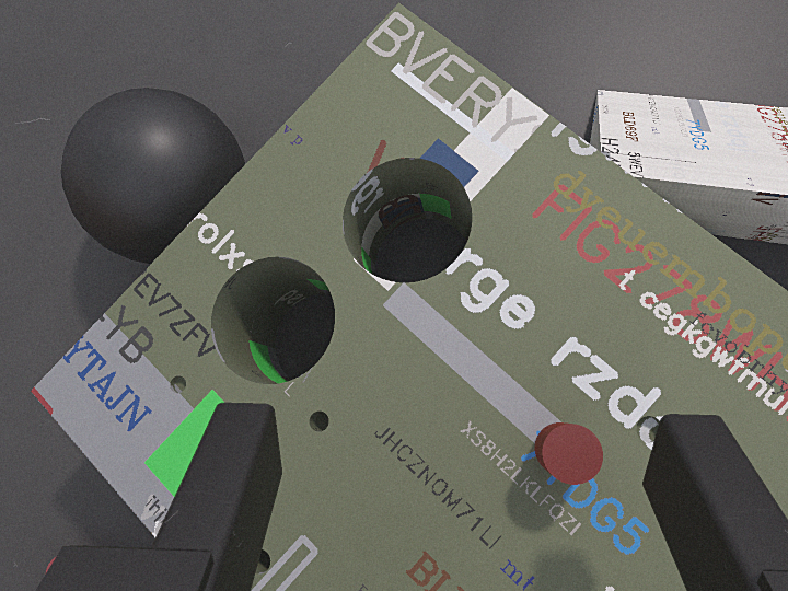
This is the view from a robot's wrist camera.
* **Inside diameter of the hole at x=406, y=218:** 4.1 centimeters
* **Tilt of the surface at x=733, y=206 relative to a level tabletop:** 90°
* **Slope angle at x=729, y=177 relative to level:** 39°
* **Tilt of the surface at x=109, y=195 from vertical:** 56°
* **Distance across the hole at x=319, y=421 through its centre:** 0.6 centimeters
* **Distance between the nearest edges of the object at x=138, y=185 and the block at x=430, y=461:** 0.7 centimeters
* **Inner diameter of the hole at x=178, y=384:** 0.5 centimeters
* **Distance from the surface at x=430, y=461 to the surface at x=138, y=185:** 13.1 centimeters
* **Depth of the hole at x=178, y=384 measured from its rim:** 0.3 centimeters
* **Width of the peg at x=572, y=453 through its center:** 1.4 centimeters
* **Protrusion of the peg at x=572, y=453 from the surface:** 2.1 centimeters
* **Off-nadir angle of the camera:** 14°
